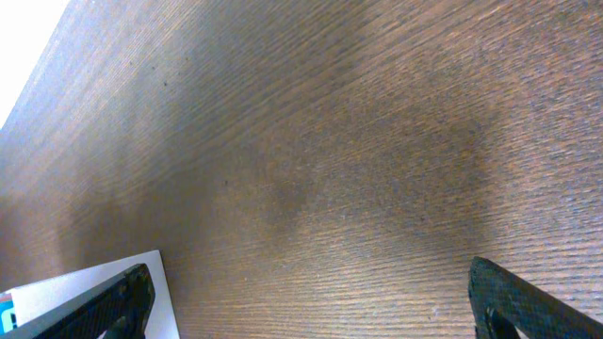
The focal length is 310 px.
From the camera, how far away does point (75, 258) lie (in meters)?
0.37

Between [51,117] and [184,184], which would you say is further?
[51,117]

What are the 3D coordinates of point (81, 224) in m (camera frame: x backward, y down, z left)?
(-0.352, 0.065, 0.252)

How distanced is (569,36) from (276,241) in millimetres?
157

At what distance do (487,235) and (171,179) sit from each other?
0.703 ft

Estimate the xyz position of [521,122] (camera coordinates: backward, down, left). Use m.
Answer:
(-0.110, -0.017, -0.081)

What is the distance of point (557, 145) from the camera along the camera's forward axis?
10.5 centimetres

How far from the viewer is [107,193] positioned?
308 millimetres

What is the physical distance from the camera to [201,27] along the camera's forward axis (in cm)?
21.2

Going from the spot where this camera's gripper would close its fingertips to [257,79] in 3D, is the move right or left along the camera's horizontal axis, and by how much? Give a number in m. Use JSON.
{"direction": "left", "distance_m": 0.024}

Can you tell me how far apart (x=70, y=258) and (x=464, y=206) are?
447mm

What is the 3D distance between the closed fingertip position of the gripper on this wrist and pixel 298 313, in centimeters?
9.2

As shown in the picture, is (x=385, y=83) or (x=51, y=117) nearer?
(x=385, y=83)

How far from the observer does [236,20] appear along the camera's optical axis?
0.19 meters

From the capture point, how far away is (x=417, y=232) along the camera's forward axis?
0.13 meters

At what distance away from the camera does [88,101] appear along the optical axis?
0.33 m

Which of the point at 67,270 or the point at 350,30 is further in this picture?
the point at 67,270

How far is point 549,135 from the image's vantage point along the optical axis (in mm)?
106

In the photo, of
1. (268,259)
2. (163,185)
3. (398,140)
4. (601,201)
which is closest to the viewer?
(601,201)

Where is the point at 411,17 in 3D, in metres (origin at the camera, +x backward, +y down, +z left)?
(-0.131, -0.065, -0.049)

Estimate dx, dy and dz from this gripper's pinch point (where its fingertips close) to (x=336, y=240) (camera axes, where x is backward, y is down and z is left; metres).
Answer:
(-0.062, 0.002, -0.020)

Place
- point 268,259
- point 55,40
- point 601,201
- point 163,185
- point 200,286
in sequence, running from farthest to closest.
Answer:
point 55,40 → point 163,185 → point 200,286 → point 268,259 → point 601,201

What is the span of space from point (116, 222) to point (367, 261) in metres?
0.26

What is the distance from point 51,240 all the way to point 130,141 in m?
0.27

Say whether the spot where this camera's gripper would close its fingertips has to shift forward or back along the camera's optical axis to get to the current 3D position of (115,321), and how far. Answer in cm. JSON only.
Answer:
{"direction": "back", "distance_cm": 2.4}

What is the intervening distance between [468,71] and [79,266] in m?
0.44

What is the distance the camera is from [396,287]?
0.14 metres
